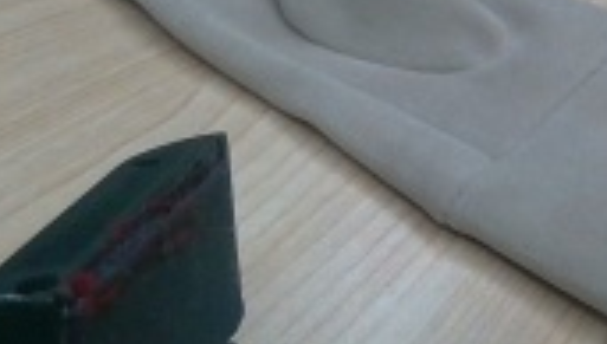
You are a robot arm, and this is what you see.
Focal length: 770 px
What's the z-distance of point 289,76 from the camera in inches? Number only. 8.0
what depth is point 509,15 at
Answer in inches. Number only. 8.3
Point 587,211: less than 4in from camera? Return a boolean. false
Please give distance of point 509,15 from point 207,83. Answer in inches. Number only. 3.3
